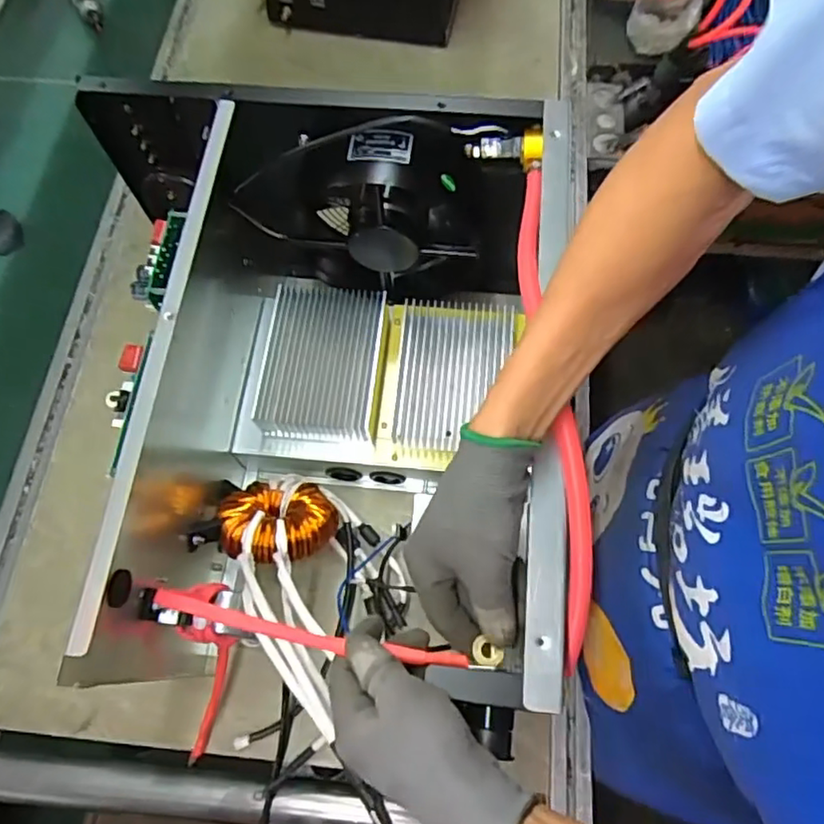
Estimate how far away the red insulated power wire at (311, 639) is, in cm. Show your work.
Opposite edges: (154, 595), (464, 667)
Real size: about 21.5 cm
Size in pixels = sqrt((464 - 154)^2 + (667 - 595)^2) = 318 px
Focal length: about 620 px
Distance from the camera = focal length * real size / size in pixels = 620 * 21.5 / 318 = 41.9 cm
